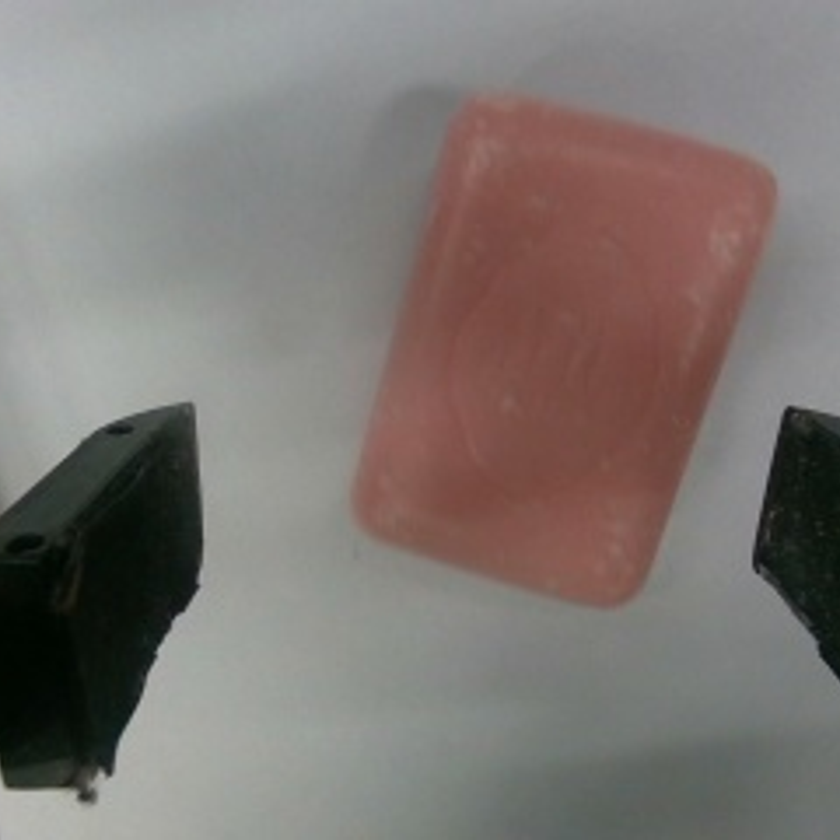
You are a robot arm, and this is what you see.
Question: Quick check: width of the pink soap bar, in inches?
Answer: 2.0 in.

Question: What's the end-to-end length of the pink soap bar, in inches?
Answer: 2.9 in.

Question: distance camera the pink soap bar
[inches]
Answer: 4.5 in.

